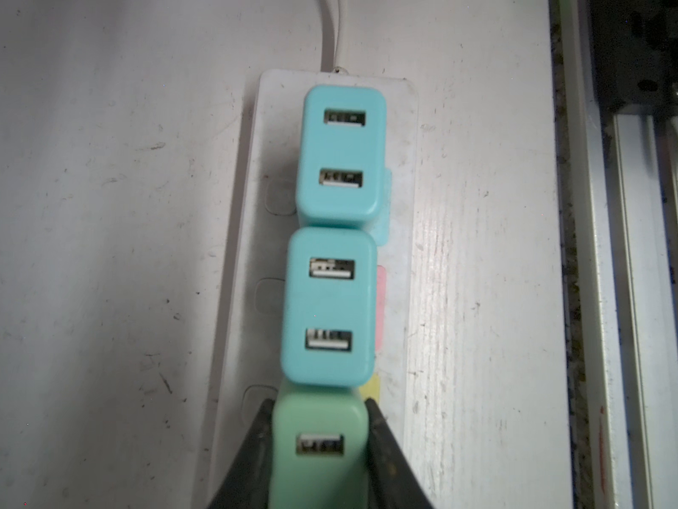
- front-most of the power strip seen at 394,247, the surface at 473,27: The power strip seen at 394,247.
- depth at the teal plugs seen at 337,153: 88mm.
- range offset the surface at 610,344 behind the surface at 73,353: 22mm.
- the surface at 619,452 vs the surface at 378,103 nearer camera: The surface at 378,103.
